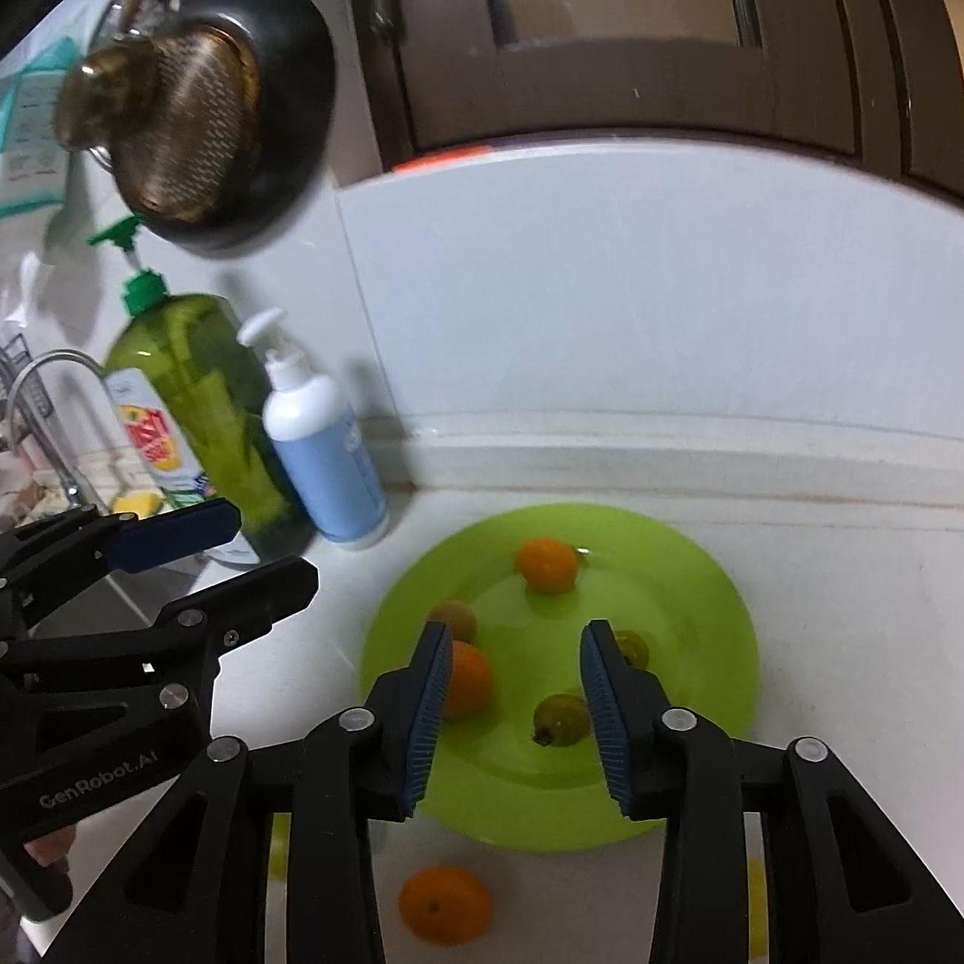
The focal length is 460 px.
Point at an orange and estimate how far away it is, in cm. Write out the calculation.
Location: (548, 563)
Edge pixels: (515, 566), (578, 566)
Apparent size = 578 - 515 = 63 px
Real size ≈ 3.8 cm
Distance = focal length * real size / apparent size = 460 * 3.8 / 63 = 27.7 cm
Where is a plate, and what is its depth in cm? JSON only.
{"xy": [499, 788], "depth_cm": 19.0}
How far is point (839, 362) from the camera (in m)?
0.246
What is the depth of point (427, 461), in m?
0.363
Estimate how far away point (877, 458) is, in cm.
27.1
